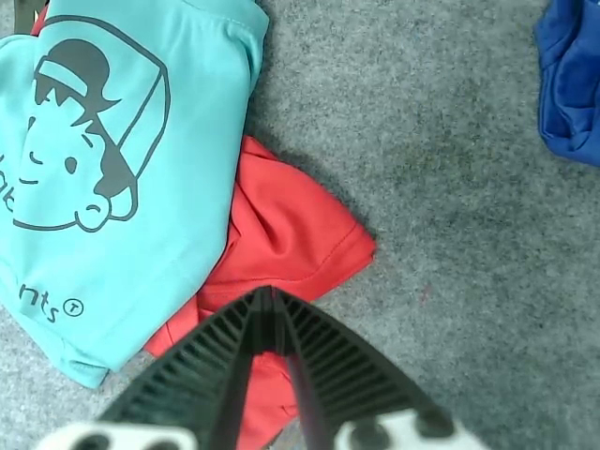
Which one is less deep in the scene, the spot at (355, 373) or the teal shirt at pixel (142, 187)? The spot at (355, 373).
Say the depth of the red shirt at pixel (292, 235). 23.4 centimetres.
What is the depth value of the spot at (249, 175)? 23.7 centimetres.
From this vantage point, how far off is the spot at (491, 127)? 25.9 centimetres.
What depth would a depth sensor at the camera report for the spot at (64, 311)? 25.1 centimetres.
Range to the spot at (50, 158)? 25.1 centimetres.
